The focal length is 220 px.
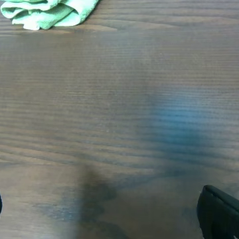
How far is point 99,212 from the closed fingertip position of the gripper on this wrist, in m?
0.088

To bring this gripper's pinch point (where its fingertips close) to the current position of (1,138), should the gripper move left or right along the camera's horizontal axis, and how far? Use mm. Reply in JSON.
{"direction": "left", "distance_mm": 111}

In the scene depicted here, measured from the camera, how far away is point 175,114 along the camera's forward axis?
0.700ft

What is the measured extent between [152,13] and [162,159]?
0.201 meters

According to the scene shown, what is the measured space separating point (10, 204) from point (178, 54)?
23.0cm

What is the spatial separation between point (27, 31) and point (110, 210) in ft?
0.856

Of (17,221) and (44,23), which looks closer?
(17,221)

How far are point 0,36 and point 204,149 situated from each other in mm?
300

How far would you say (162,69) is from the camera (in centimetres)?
24.1

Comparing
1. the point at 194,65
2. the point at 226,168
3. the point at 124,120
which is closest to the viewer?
the point at 226,168

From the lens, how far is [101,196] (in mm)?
178

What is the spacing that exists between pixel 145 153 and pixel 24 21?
24.9 cm

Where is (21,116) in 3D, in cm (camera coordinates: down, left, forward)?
(-0.3, 10.6, 22.2)

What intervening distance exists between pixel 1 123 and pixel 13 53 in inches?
4.16

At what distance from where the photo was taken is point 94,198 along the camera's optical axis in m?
0.178

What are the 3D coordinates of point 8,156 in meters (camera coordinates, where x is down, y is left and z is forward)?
(0.036, 0.109, 0.200)

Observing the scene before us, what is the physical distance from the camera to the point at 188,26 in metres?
0.272

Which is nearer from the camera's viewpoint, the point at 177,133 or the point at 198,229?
the point at 198,229

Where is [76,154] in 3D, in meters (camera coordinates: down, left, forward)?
(0.033, 0.041, 0.198)

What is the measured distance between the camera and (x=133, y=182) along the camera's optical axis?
184mm

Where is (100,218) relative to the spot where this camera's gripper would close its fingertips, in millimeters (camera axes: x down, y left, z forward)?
(45, 4, 76)

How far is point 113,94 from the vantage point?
22.9 cm

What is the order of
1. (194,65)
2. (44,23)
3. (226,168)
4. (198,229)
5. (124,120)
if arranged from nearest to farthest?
(198,229) < (226,168) < (124,120) < (194,65) < (44,23)

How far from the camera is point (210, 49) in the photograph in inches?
9.91

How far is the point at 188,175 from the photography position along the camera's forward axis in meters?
0.184

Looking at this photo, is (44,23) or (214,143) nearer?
(214,143)

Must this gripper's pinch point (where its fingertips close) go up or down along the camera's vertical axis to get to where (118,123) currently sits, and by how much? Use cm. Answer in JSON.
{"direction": "up", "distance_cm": 3.0}
